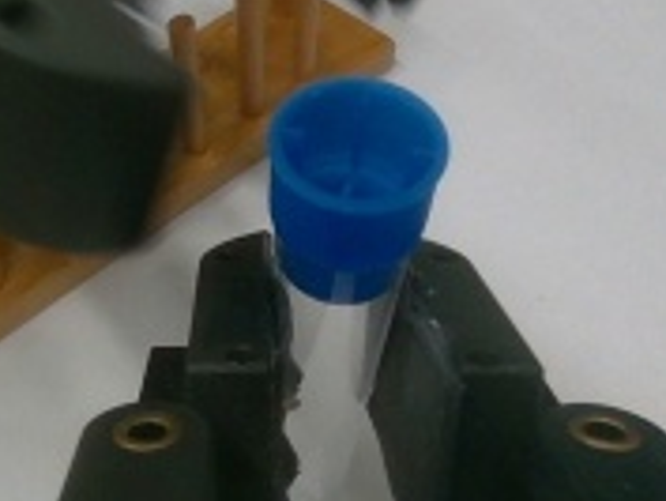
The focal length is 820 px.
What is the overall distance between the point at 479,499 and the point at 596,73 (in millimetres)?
322

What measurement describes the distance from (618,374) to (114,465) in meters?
0.24

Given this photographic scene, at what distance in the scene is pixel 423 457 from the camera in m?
0.08

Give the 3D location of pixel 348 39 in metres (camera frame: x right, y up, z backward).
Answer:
(0.005, 0.090, -0.354)

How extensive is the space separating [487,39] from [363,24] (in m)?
0.06

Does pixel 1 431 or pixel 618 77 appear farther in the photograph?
pixel 618 77

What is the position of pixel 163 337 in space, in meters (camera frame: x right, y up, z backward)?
(-0.058, -0.030, -0.275)

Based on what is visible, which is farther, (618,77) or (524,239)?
(618,77)

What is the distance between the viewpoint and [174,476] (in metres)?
0.06

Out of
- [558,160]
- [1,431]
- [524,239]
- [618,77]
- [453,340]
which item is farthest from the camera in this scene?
[618,77]

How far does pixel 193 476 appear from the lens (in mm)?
63

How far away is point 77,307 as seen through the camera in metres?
0.28

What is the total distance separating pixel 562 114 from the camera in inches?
13.79

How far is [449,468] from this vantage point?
77mm

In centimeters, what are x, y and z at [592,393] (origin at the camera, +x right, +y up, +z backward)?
(8.1, -4.5, -26.8)

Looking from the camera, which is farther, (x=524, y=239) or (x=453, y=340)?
(x=524, y=239)

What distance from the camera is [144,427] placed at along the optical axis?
0.226 ft

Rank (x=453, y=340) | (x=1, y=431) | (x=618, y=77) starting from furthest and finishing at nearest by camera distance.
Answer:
(x=618, y=77), (x=1, y=431), (x=453, y=340)

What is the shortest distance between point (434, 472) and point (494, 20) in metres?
0.34

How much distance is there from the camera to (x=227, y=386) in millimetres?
72

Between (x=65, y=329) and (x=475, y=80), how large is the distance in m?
0.20

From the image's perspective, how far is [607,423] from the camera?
0.240 ft

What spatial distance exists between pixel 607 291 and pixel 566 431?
0.23 meters
